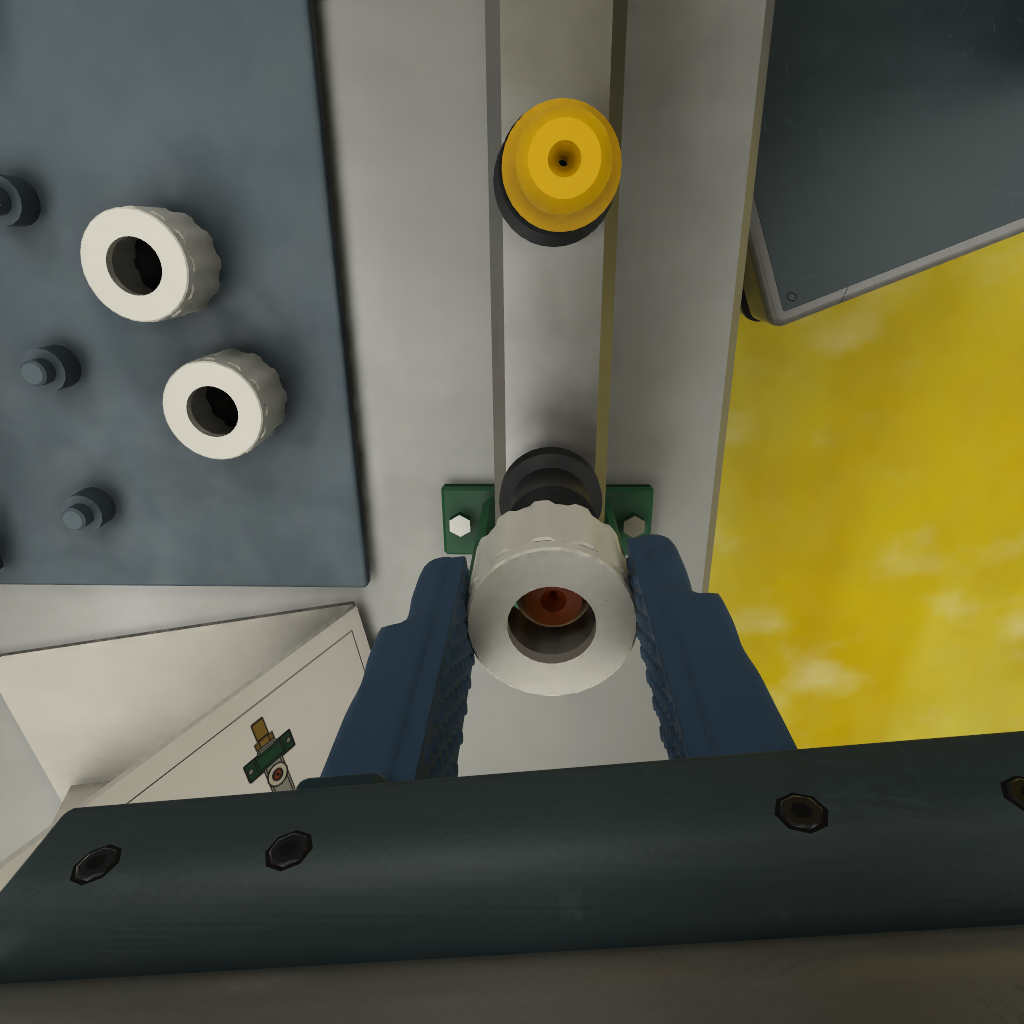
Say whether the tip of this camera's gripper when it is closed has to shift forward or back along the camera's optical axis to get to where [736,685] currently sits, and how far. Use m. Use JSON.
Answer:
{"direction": "back", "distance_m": 0.061}

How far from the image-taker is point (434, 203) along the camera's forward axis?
0.829ft

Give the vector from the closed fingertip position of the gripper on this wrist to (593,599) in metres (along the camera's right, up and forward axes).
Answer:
(0.008, -0.001, -0.020)

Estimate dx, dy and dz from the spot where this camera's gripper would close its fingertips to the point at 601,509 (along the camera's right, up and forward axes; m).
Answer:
(0.019, 0.018, 0.049)

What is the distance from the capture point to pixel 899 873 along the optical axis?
5.8 centimetres

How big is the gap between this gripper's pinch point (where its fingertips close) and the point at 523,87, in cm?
12.7

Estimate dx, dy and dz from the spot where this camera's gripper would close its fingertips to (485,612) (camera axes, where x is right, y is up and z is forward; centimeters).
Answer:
(-1.5, -0.4, -1.7)

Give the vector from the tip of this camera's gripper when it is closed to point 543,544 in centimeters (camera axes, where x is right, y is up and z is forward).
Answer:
(-0.3, 1.0, -2.2)

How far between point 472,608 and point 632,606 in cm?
3.4

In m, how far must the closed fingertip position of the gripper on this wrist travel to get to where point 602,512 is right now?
0.066

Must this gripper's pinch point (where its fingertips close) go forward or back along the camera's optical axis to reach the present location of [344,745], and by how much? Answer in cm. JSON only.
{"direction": "back", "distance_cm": 6.1}

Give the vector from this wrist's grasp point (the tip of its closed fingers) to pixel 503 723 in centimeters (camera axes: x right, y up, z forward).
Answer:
(-1.3, -8.9, 18.0)

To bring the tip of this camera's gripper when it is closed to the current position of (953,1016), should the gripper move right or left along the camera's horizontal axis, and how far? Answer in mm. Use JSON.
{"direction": "right", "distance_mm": 21}

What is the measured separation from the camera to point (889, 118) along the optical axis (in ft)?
2.385

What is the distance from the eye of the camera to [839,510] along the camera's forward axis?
3.817ft

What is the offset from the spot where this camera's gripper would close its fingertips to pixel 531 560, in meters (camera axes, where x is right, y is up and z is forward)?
(-0.005, 0.007, -0.022)

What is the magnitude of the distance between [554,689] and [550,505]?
4.2 centimetres

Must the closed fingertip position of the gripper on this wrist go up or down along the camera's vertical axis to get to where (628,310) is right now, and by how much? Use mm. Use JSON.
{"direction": "up", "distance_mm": 95}

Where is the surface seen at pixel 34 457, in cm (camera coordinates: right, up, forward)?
(-20.2, 2.3, 28.8)

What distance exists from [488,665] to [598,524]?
0.041m
